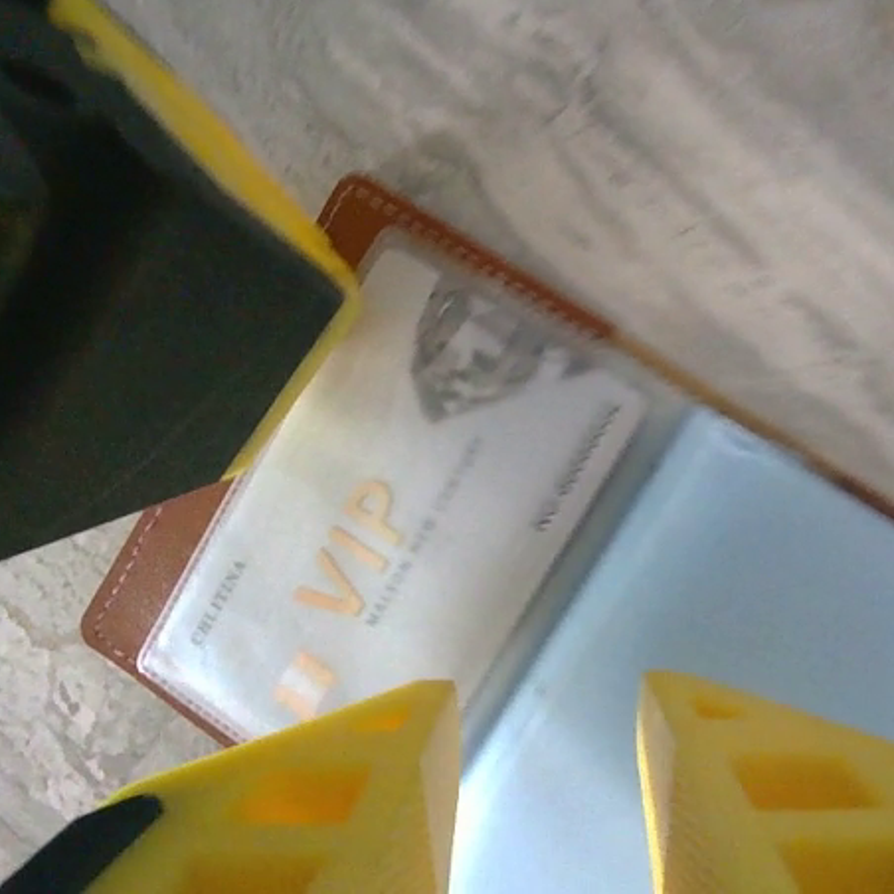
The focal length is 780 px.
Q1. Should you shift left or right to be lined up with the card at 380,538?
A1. Left

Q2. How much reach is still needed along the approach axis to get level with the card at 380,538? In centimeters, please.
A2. 5.1 centimeters

